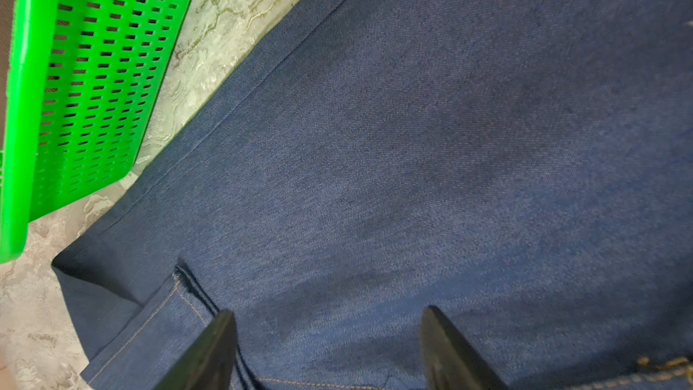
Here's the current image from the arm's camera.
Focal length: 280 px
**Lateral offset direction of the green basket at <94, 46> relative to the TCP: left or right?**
Left, no doubt.

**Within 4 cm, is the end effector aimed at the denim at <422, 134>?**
no

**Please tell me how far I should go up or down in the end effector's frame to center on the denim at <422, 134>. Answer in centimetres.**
The gripper should go 3.4 cm up.

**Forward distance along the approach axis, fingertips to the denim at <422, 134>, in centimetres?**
7.4 cm forward.

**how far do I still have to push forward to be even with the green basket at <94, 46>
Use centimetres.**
About 10.2 cm, forward only.

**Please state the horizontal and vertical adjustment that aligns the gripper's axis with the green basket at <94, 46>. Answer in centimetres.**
Move 12.2 cm left and 7.1 cm up.

